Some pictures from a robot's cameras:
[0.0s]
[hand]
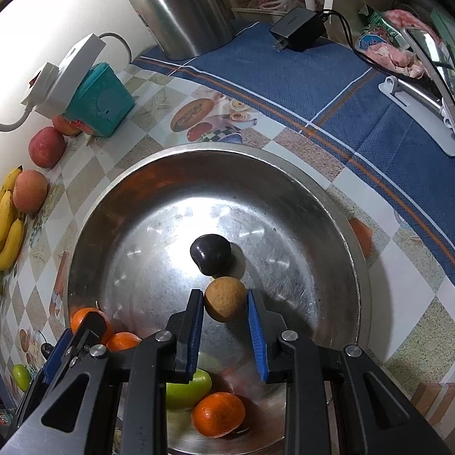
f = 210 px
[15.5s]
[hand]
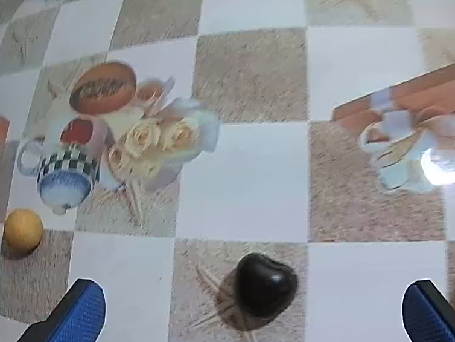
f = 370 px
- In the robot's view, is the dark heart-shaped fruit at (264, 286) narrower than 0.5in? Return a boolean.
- false
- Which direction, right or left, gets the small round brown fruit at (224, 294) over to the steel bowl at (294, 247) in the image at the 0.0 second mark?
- right
